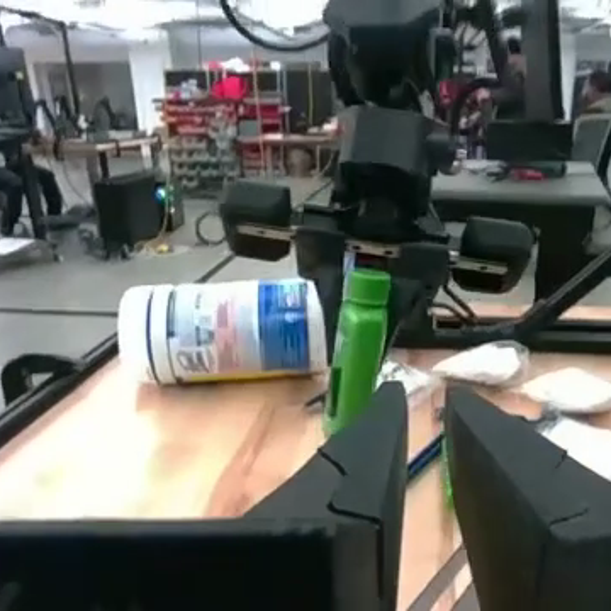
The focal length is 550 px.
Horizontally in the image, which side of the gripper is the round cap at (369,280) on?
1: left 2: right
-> 1: left
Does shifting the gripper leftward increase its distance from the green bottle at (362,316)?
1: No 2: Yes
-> 1: No
